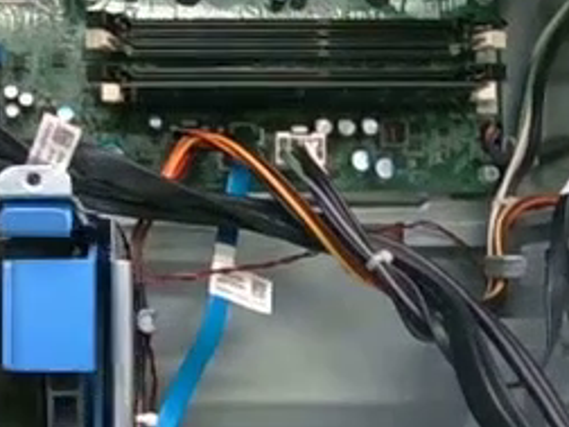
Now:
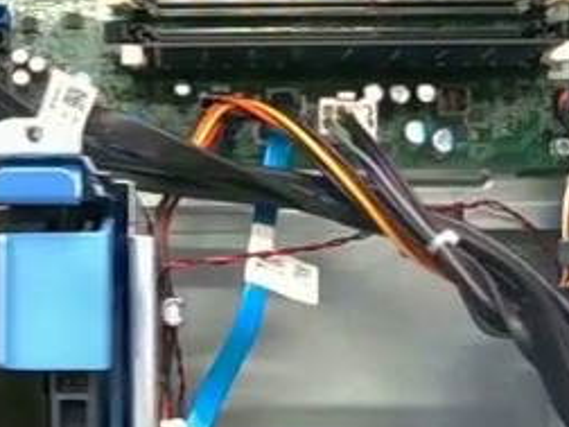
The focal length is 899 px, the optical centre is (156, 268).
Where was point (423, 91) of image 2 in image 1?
[367, 125]
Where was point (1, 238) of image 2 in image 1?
[6, 264]
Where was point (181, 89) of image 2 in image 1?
[154, 122]
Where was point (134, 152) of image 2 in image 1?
[113, 182]
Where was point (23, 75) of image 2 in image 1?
[14, 109]
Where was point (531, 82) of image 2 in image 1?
[463, 116]
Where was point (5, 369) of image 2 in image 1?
[9, 371]
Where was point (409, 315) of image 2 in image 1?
[356, 321]
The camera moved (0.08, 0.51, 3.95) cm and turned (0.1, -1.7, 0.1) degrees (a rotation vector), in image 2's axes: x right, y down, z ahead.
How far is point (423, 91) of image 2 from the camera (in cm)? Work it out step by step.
In image 1: (367, 125)
Lens distortion: small
Without the rotation = (367, 125) rotated by (-0.1, 1.7, -0.1) degrees = (395, 125)
Shift in y = 125 - 91 = 34 px
Pixels from centre = 125 - 268 = -143 px
Depth = (focal length · move down - pixels from centre · move ahead) / shift = (899 · 0.51 - (-143) · 3.95) / 34 = (458.49 - (-564.85)) / 34 = 1023.34 / 34 = 30.1 cm
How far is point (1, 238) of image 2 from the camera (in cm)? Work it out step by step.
In image 1: (6, 264)
Lens distortion: small
Without the rotation = (6, 264) rotated by (-0.1, 1.7, -0.1) degrees = (33, 266)
Shift in x = 33 - 1 = 32 px
Pixels from centre = 33 - 156 = -123 px
Depth = (focal length · move right - pixels from centre · move ahead) / shift = (899 · 0.08 - (-123) · 3.95) / 32 = (71.92 - (-485.85)) / 32 = 557.77 / 32 = 17.4 cm
